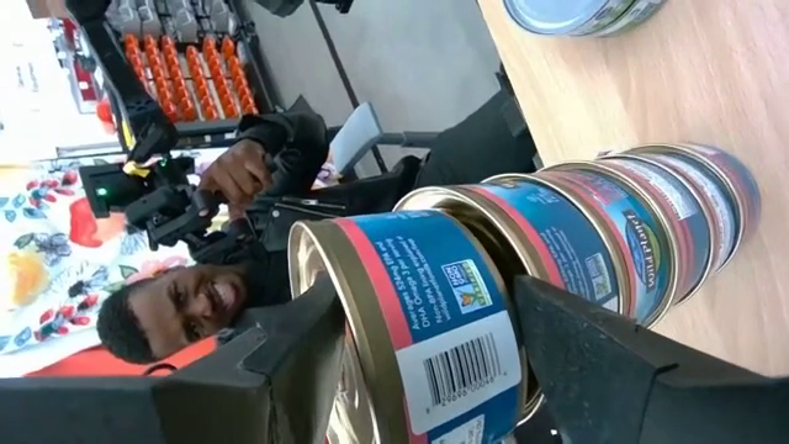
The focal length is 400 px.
**In a straight line, how far is the top tin at (407, 322) from the fingertips, in centimeters? Use a full sentence.**
The top tin at (407, 322) sits 2.3 cm from the gripper's fingertips.

